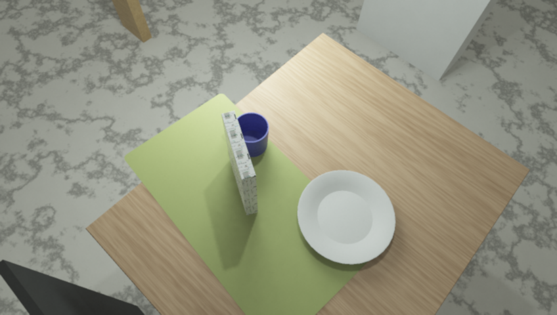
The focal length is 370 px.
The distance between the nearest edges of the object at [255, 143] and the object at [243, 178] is 0.7cm.
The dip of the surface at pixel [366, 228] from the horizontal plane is 0°.
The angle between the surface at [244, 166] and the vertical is 90°.
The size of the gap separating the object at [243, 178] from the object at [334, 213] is 10.4cm.
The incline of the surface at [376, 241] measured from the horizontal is 21°.
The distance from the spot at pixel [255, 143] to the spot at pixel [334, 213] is 28.1cm.
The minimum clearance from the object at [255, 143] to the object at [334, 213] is 16.2cm.
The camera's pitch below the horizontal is 62°.
